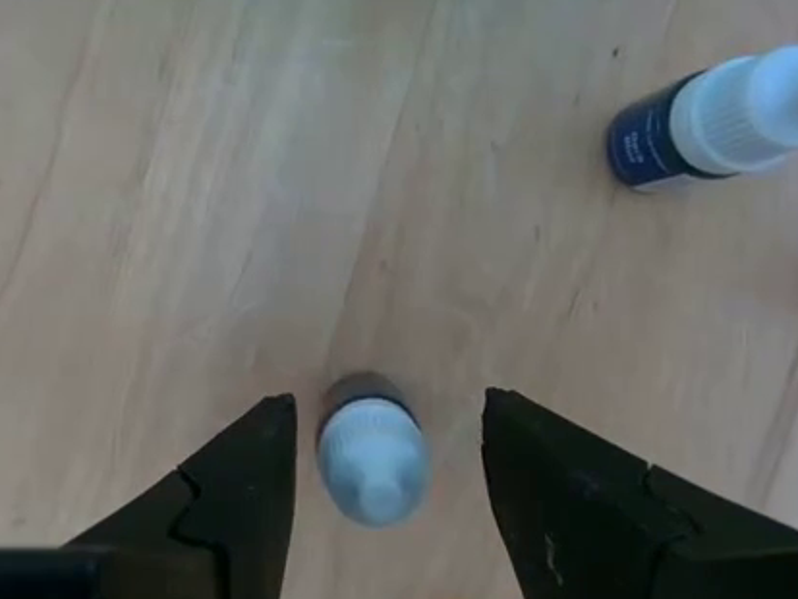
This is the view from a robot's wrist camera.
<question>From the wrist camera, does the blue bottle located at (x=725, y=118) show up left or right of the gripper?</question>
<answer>Right</answer>
